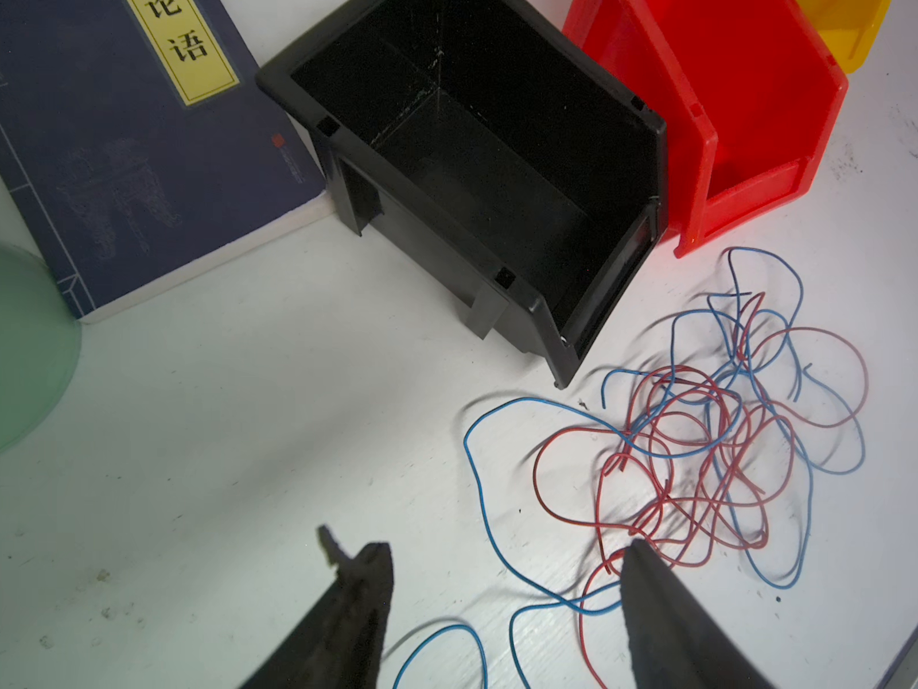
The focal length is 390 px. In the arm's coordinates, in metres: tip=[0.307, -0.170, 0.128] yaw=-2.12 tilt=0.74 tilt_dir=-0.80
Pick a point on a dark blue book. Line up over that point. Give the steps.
Dark blue book: at (158, 168)
Going straight down, the gripper lands at: (461, 496)
Offset right in the picture ≈ -0.160 m
Offset up in the picture ≈ 0.154 m
Picture right, in the arm's axes = (cos(yaw), sin(yaw)) = (cos(-2.12), sin(-2.12)) = (-0.522, -0.853)
Picture up, in the arm's axes = (-sin(yaw), cos(yaw)) = (0.853, -0.522)
Move = offset right × picture right + offset up × picture up = -0.160 × (-0.522, -0.853) + 0.154 × (0.853, -0.522) = (0.215, 0.056) m
Target = tip + move = (0.307, -0.170) + (0.215, 0.056) = (0.522, -0.114) m
Distance to move = √(0.215² + 0.056²) = 0.222 m
Already lined up (within 0.02 m)? 0.222 ≥ 0.02, so no
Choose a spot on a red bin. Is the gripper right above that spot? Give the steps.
Red bin: at (731, 65)
Going straight down, the gripper lands at: (461, 496)
Offset right in the picture ≈ 0.180 m
Offset up in the picture ≈ 0.269 m
Picture right, in the arm's axes = (cos(yaw), sin(yaw)) = (cos(-2.12), sin(-2.12)) = (-0.522, -0.853)
Picture up, in the arm's axes = (-sin(yaw), cos(yaw)) = (0.853, -0.522)
Move = offset right × picture right + offset up × picture up = 0.180 × (-0.522, -0.853) + 0.269 × (0.853, -0.522) = (0.135, -0.294) m
Target = tip + move = (0.307, -0.170) + (0.135, -0.294) = (0.442, -0.464) m
Distance to move = √(0.135² + (-0.294)²) = 0.324 m
Lined up (within 0.02 m)? 0.324 ≥ 0.02, so no
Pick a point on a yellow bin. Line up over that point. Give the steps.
Yellow bin: at (846, 22)
Going straight down, the gripper lands at: (461, 496)
Offset right in the picture ≈ 0.294 m
Offset up in the picture ≈ 0.330 m
Picture right, in the arm's axes = (cos(yaw), sin(yaw)) = (cos(-2.12), sin(-2.12)) = (-0.522, -0.853)
Picture up, in the arm's axes = (-sin(yaw), cos(yaw)) = (0.853, -0.522)
Move = offset right × picture right + offset up × picture up = 0.294 × (-0.522, -0.853) + 0.330 × (0.853, -0.522) = (0.128, -0.423) m
Target = tip + move = (0.307, -0.170) + (0.128, -0.423) = (0.435, -0.593) m
Distance to move = √(0.128² + (-0.423)²) = 0.442 m
Already lined up (within 0.02 m)? 0.442 ≥ 0.02, so no
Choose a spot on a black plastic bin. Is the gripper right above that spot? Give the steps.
Black plastic bin: at (490, 149)
Going straight down, the gripper lands at: (461, 496)
Offset right in the picture ≈ 0.013 m
Offset up in the picture ≈ 0.199 m
Picture right, in the arm's axes = (cos(yaw), sin(yaw)) = (cos(-2.12), sin(-2.12)) = (-0.522, -0.853)
Picture up, in the arm's axes = (-sin(yaw), cos(yaw)) = (0.853, -0.522)
Move = offset right × picture right + offset up × picture up = 0.013 × (-0.522, -0.853) + 0.199 × (0.853, -0.522) = (0.163, -0.115) m
Target = tip + move = (0.307, -0.170) + (0.163, -0.115) = (0.470, -0.285) m
Distance to move = √(0.163² + (-0.115)²) = 0.199 m
Lined up (within 0.02 m)? 0.199 ≥ 0.02, so no
